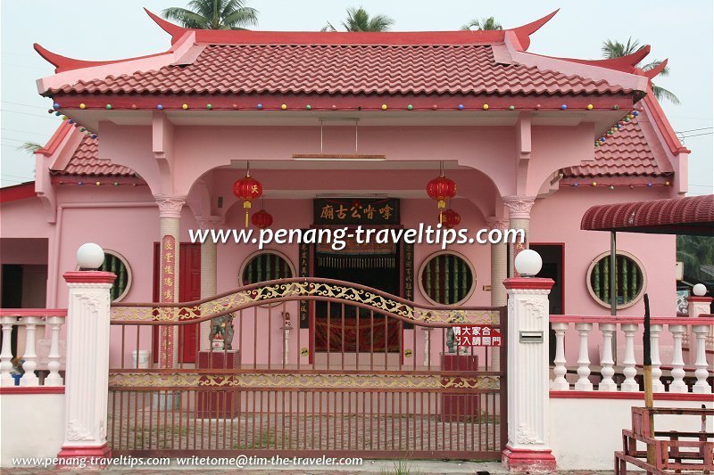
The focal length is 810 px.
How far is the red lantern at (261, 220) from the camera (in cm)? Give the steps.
Edge pixels: (250, 219), (273, 219)
Real size ≈ 33.9 cm
Size in pixels = 273 - 250 = 23 px
Distance = focal length × real size / size in pixels = 810 × 33.9 / 23 = 1193.9 cm
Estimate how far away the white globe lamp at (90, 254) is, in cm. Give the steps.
Edge pixels: (76, 256), (104, 256)
Real size ≈ 26.1 cm
Size in pixels = 104 - 76 = 28 px
Distance = focal length × real size / size in pixels = 810 × 26.1 / 28 = 755.0 cm
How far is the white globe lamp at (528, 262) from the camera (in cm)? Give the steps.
Edge pixels: (514, 262), (542, 262)
Real size ≈ 25.7 cm
Size in pixels = 542 - 514 = 28 px
Distance = focal length × real size / size in pixels = 810 × 25.7 / 28 = 743.5 cm
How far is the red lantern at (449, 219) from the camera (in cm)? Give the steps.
Edge pixels: (439, 218), (460, 218)
Real size ≈ 31.2 cm
Size in pixels = 460 - 439 = 21 px
Distance = focal length × real size / size in pixels = 810 × 31.2 / 21 = 1203.4 cm
